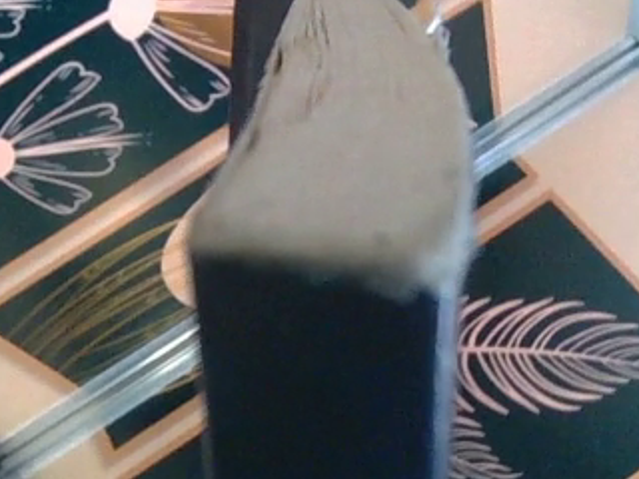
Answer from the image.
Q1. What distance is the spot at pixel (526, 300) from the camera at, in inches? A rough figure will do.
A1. 36 in or so.

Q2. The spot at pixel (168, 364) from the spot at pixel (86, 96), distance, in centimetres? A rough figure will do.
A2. Close to 41 cm.

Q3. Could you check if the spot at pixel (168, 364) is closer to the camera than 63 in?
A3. yes

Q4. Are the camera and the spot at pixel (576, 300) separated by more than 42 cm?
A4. yes

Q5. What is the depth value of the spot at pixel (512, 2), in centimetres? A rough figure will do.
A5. I'd estimate 85 cm.

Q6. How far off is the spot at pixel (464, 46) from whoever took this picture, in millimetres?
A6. Close to 867 mm.

